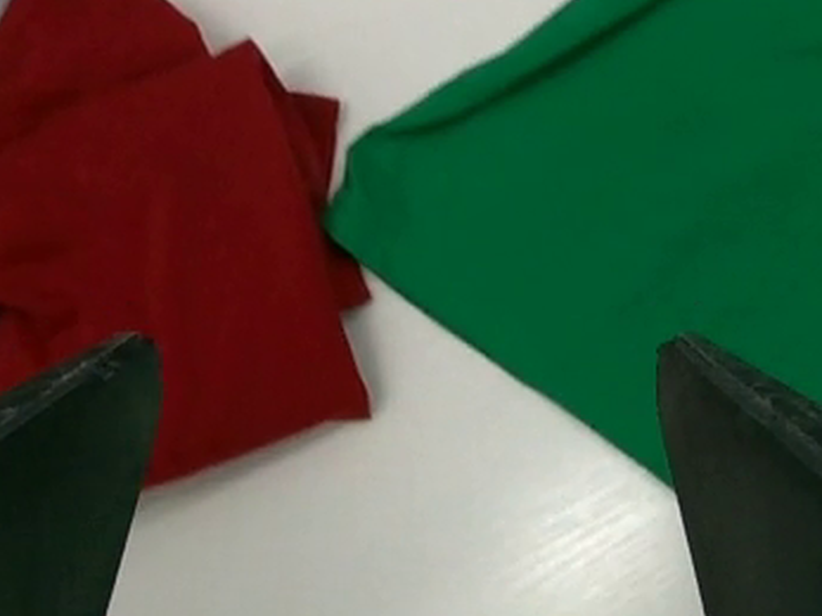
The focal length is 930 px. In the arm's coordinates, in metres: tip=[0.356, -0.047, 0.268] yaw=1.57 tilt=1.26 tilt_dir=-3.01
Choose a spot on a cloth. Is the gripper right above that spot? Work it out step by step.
Cloth: pixel (126, 181)
Where the gripper would land: (680, 478)
Error right in the image ≈ -0.222 m
Error up in the image ≈ 0.136 m
Image right, in the arm's axes = (cos(yaw), sin(yaw)) = (cos(1.57), sin(1.57)) = (0.001, 1.000)
Image up, in the arm's axes = (-sin(yaw), cos(yaw)) = (-1.000, 0.001)
Move = error right × image right + error up × image up = -0.222 × (0.001, 1.000) + 0.136 × (-1.000, 0.001) = (-0.136, -0.222) m
Goal = tip + move = (0.356, -0.047) + (-0.136, -0.222) = (0.220, -0.269) m
Distance to move = √((-0.136)² + (-0.222)²) = 0.260 m
Lined up (within 0.02 m)? 0.260 ≥ 0.02, so no
